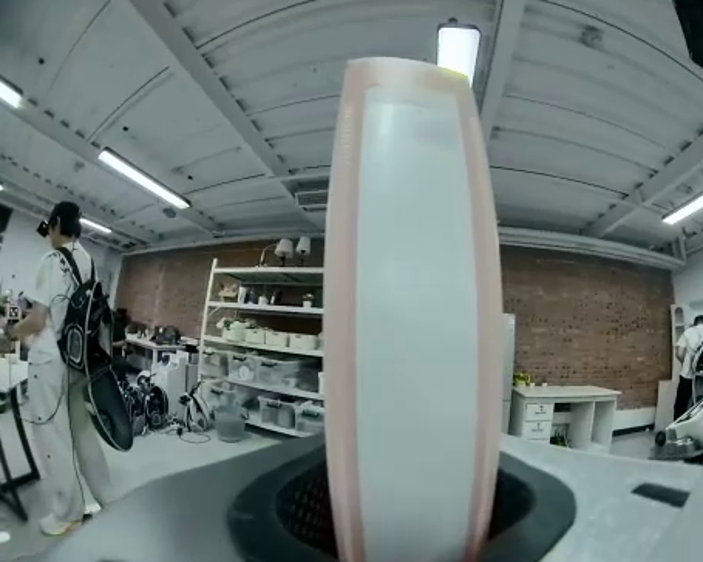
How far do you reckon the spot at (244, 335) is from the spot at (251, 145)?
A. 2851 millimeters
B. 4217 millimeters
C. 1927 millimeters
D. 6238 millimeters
C

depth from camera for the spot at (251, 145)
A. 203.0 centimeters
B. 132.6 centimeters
A

